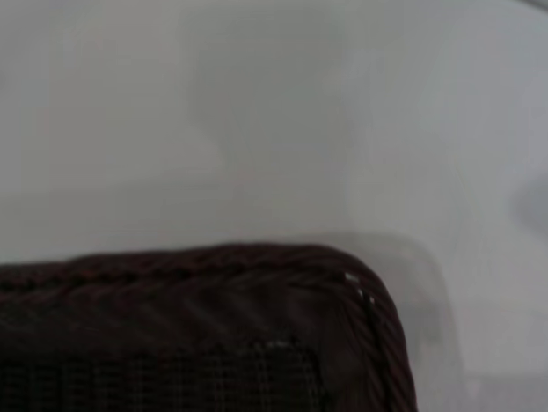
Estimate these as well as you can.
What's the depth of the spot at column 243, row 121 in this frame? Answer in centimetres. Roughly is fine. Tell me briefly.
Approximately 35 cm.

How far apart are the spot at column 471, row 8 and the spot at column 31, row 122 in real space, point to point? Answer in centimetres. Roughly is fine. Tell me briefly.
I get 31 cm.

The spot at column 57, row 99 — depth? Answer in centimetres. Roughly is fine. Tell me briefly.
Close to 37 cm.

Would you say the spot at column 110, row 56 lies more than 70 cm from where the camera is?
no

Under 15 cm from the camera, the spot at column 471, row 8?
no

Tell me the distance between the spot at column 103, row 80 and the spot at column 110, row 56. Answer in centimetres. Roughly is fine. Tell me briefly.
Around 2 cm.

